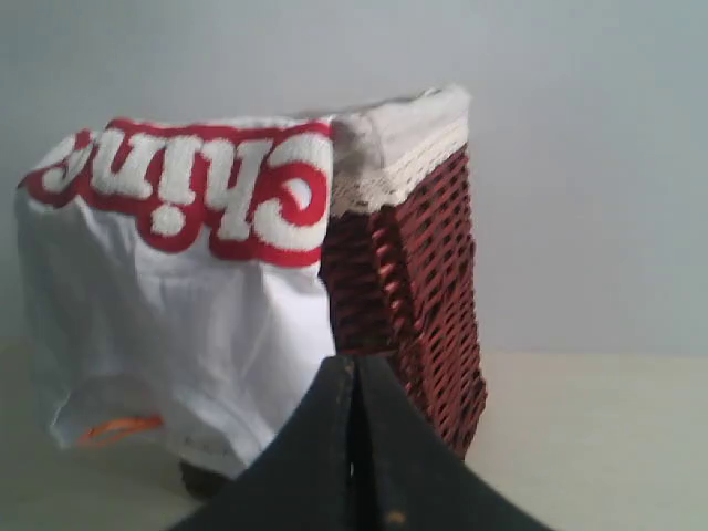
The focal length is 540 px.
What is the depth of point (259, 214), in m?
0.31
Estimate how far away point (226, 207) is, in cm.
32.3
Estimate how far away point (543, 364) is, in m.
0.68
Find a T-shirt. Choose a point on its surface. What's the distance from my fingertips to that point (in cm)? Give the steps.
Where the fingertips would meet: at (349, 389), depth ≈ 12.0 cm
T-shirt: at (178, 288), depth ≈ 32.7 cm
Ahead = object depth − fingertip depth = 32.7 − 12.0 = 20.7 cm
Right of the fingertips ≈ -10.3 cm
Down from the fingertips ≈ -0.6 cm
Distance = √(ahead² + right² + down²) = √(20.7² + (-10.3)² + (-0.6)²) = 23.1 cm
